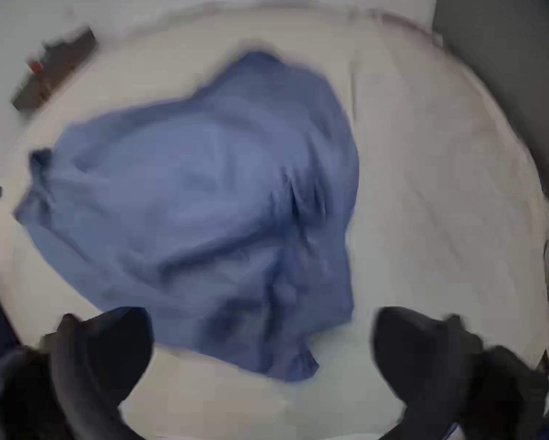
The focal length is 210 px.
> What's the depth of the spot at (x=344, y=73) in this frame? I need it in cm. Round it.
The distance between the lens and the spot at (x=344, y=73) is 31 centimeters.
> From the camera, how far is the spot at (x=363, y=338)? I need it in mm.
In camera coordinates, the spot at (x=363, y=338) has a depth of 161 millimeters.
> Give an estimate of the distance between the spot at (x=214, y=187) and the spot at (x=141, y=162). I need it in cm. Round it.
Measured point to point, the spot at (x=214, y=187) and the spot at (x=141, y=162) are 13 centimeters apart.
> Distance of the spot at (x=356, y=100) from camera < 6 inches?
No.
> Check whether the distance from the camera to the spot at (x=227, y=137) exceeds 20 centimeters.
Yes.
